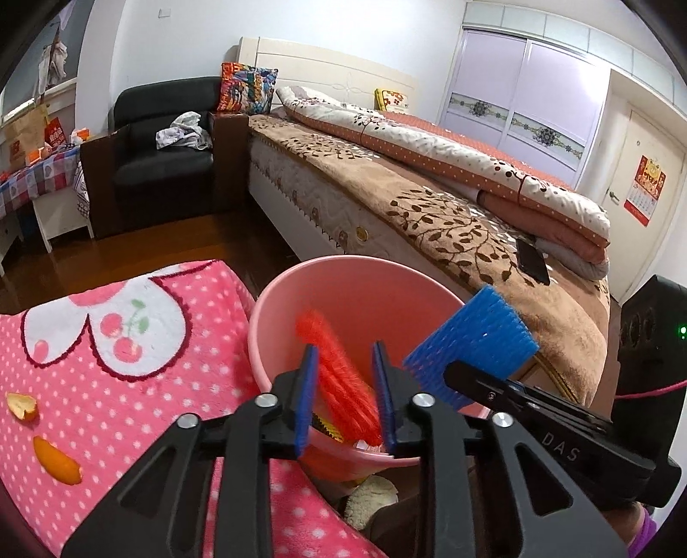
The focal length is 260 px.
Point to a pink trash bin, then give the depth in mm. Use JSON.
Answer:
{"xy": [296, 301], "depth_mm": 267}

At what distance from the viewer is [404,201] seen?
1.788 feet

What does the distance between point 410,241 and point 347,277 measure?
0.24 meters

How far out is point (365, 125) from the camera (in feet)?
2.84

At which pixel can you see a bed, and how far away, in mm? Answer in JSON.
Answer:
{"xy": [430, 206], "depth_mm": 535}

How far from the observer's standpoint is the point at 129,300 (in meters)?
0.21

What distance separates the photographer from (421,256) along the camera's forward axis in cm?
49.8

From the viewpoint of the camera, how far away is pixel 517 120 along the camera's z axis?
1852 millimetres

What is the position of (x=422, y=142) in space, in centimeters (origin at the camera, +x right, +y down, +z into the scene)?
(23.7, -42.7, 69.6)

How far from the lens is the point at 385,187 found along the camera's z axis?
1.958 feet

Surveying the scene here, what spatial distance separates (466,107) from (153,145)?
3.00 m

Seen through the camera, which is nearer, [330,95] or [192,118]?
[192,118]

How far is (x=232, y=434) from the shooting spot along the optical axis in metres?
0.06

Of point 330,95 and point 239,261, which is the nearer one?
point 239,261

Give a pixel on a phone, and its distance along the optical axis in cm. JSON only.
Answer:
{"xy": [533, 260], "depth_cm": 43.3}

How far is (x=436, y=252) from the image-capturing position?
1.484 feet

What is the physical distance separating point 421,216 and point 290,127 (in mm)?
931

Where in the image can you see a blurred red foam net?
(339, 374)

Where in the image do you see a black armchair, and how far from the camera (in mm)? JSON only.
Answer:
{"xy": [163, 159], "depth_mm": 971}

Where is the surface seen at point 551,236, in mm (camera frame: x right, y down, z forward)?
(484, -108, 472)

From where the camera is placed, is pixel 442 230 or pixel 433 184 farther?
pixel 433 184

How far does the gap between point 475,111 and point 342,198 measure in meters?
2.70

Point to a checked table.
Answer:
(34, 180)
